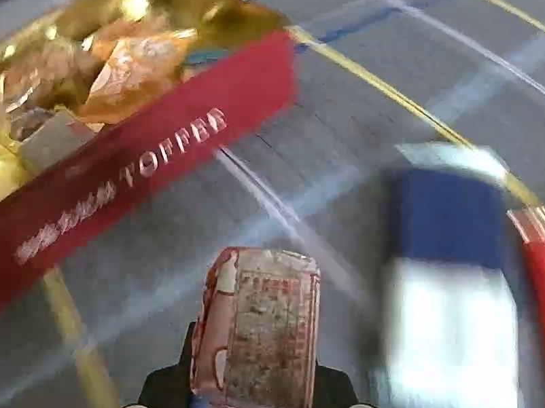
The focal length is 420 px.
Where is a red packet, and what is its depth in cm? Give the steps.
Position in the image: (255, 333)
Endpoints: (194, 329), (316, 339)
Size in the image = sqrt((316 - 194)**2 + (339 - 329)**2) = 122 px
Real size ~ 2.4 cm
Depth = focal length * real size / size in the image = 420 * 2.4 / 122 = 8.3 cm
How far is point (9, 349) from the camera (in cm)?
16.2
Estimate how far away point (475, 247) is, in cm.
14.8
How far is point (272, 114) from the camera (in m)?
0.225
